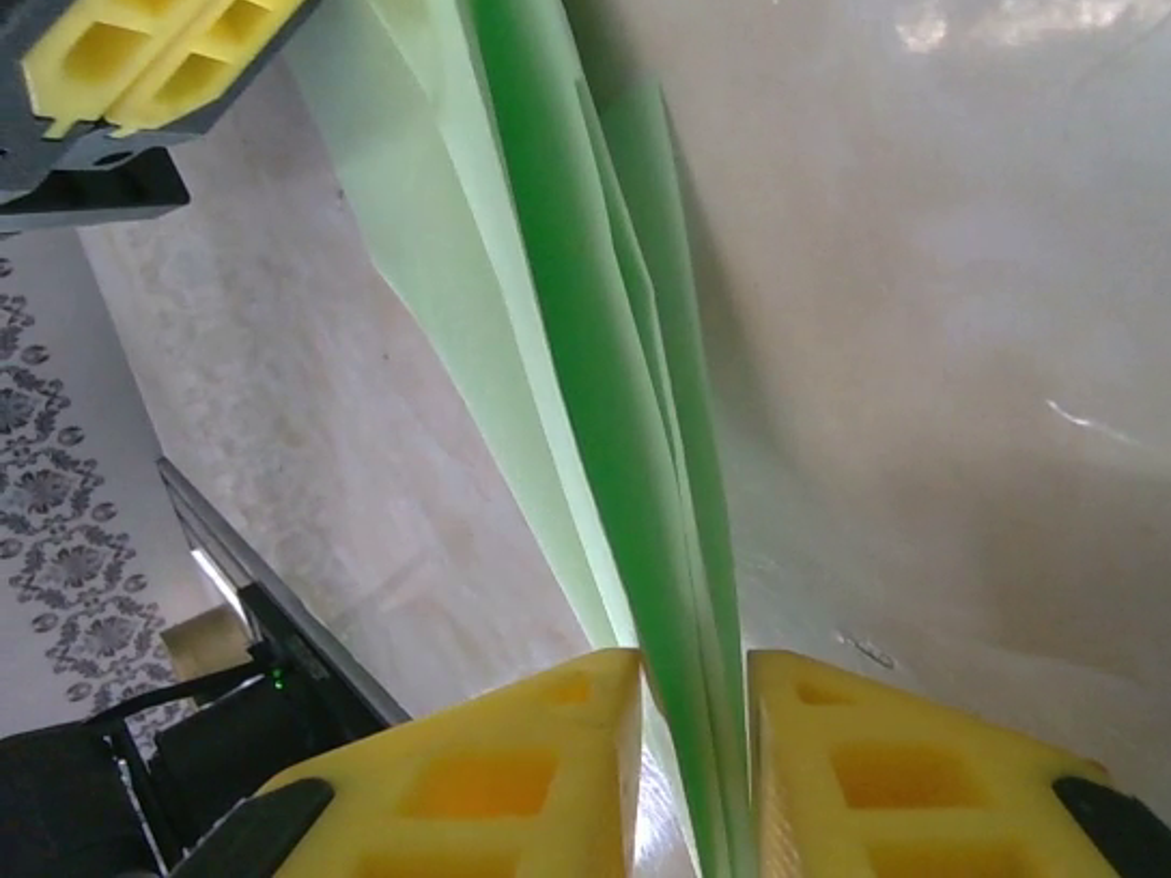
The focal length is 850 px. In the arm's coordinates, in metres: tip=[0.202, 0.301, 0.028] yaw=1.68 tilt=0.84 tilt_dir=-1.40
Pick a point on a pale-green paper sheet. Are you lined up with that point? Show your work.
Pale-green paper sheet: pixel (519, 211)
Spot straight below the gripper: (813, 603)
Gap right in the picture ≈ -0.045 m
Gap up in the picture ≈ 0.041 m
Picture right, in the arm's axes = (cos(yaw), sin(yaw)) = (cos(1.68), sin(1.68)) = (-0.109, 0.994)
Picture up, in the arm's axes = (-sin(yaw), cos(yaw)) = (-0.994, -0.109)
Move = gap right * picture right + gap up * picture up = -0.045 * (-0.109, 0.994) + 0.041 * (-0.994, -0.109) = (-0.036, -0.049) m
Goal = tip + move = (0.202, 0.301) + (-0.036, -0.049) = (0.166, 0.252) m
Length of the move = sqrt((-0.036)^2 + (-0.049)^2) = 0.061 m
Lined up (within 0.02 m)? 0.061 >= 0.02, so no
